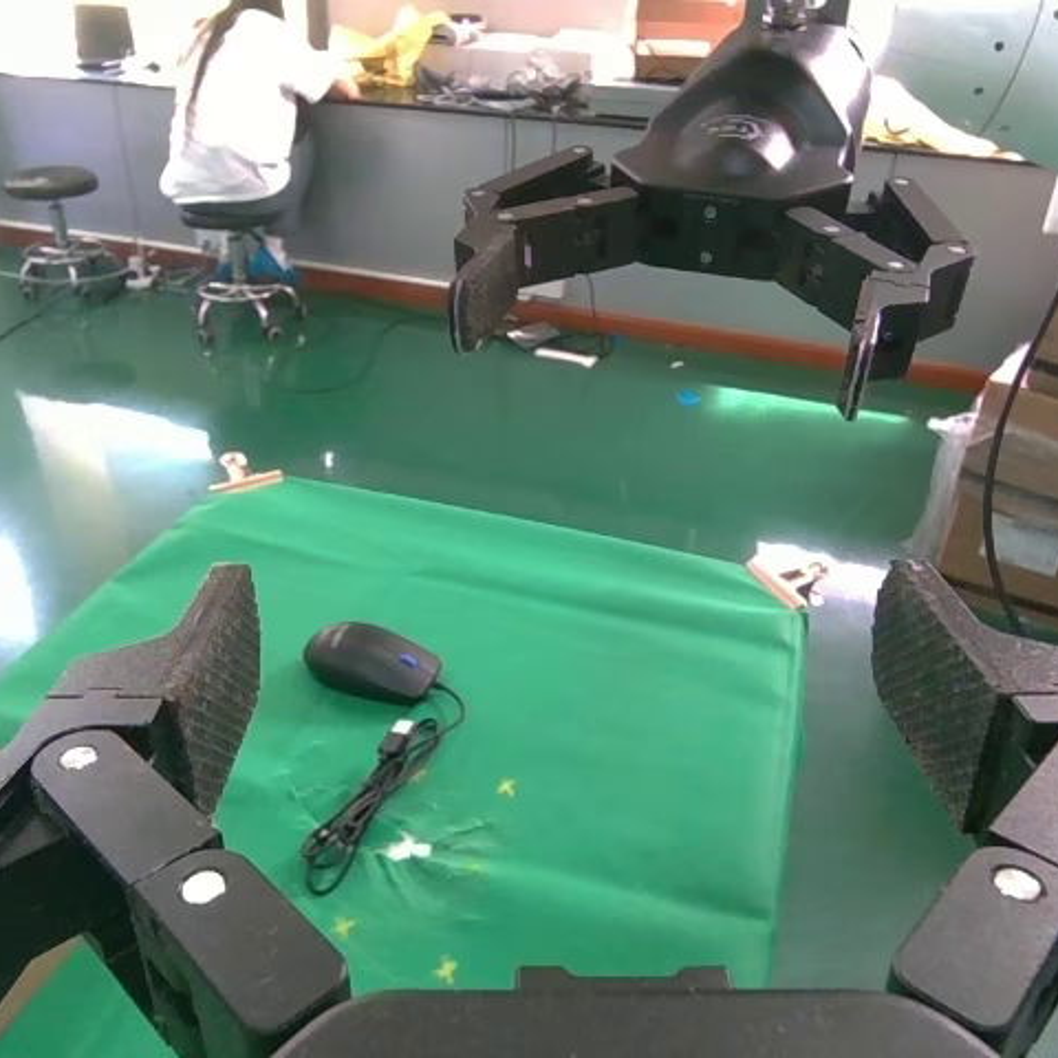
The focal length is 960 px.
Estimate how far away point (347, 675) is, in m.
0.743
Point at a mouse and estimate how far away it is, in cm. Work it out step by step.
Pixel: (369, 660)
Edges: (308, 643), (439, 681)
Span in pixels = √((439 - 308)² + (681 - 643)²) = 136 px
True span ≈ 10.8 cm
Depth = focal length × true span / span in pixels = 960 × 10.8 / 136 = 76.2 cm
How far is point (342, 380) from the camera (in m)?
3.032
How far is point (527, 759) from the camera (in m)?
0.699
